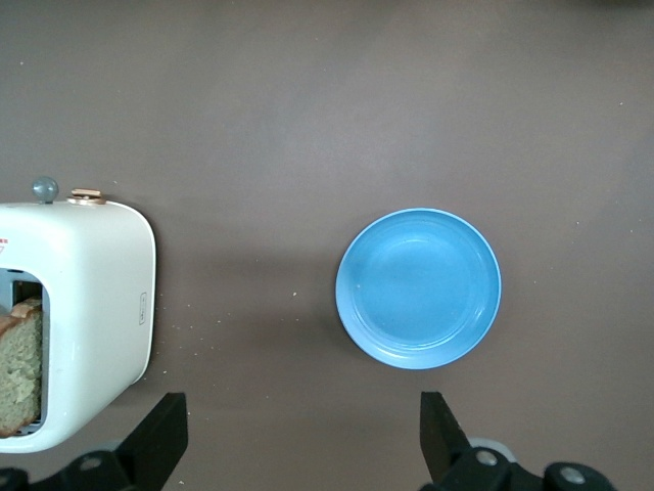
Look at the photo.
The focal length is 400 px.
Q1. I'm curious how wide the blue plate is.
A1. About 19.8 cm

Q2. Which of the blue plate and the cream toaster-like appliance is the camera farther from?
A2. The blue plate

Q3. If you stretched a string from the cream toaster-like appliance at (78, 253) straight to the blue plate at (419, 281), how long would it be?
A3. About 36.5 cm

